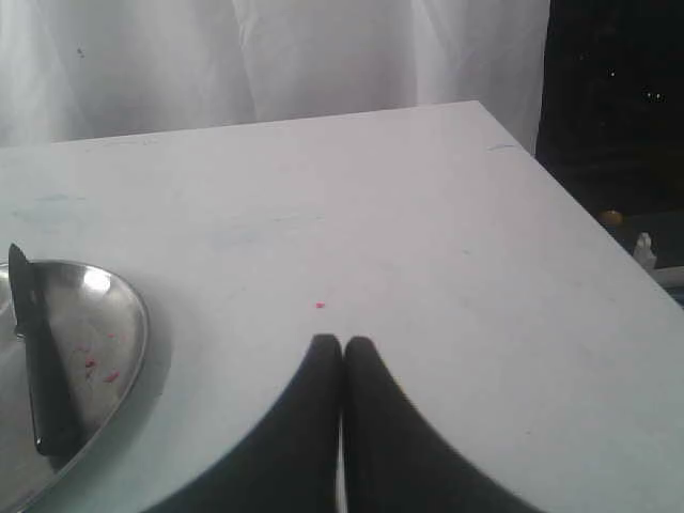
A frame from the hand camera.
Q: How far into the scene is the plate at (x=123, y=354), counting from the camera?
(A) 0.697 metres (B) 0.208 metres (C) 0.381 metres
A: C
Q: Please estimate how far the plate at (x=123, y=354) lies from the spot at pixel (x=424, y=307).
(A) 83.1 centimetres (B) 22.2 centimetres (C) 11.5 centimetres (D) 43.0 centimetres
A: B
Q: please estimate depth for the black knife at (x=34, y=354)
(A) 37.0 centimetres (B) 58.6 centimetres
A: A
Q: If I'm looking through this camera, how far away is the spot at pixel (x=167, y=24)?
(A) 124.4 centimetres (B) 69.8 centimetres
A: B
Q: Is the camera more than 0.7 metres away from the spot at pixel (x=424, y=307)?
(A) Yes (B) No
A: B
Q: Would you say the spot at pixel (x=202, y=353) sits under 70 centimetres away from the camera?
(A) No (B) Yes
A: B
